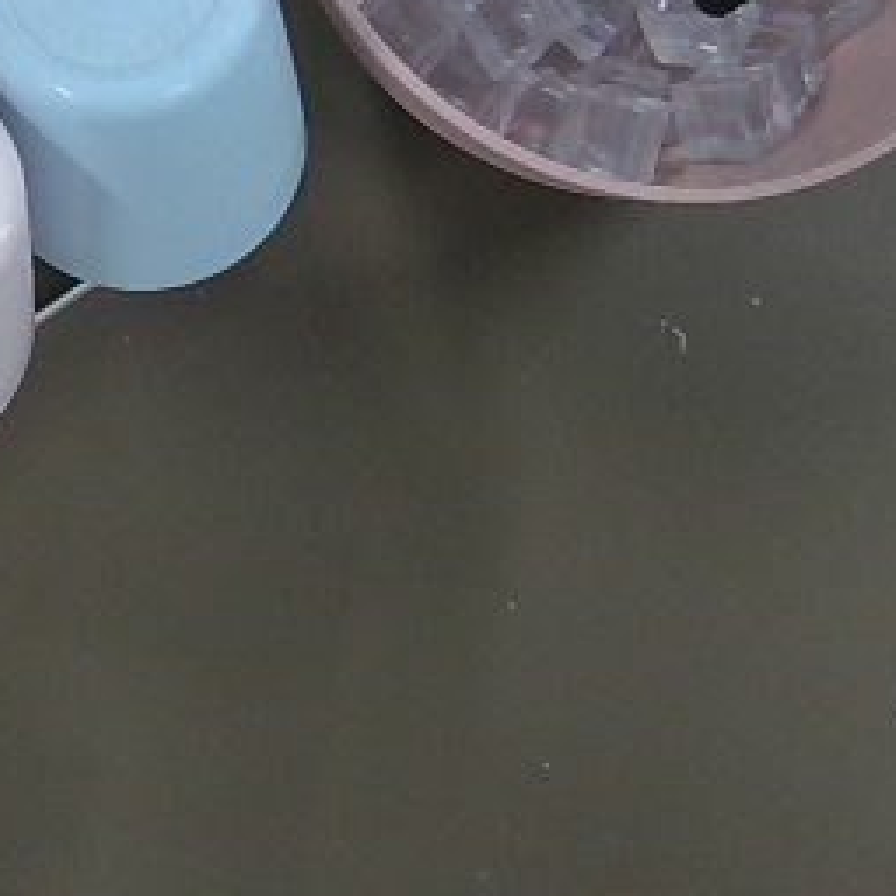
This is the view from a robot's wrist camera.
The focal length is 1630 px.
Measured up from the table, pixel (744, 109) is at 2 in.
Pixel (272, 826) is 0 in above the table.
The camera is 18 in above the table.
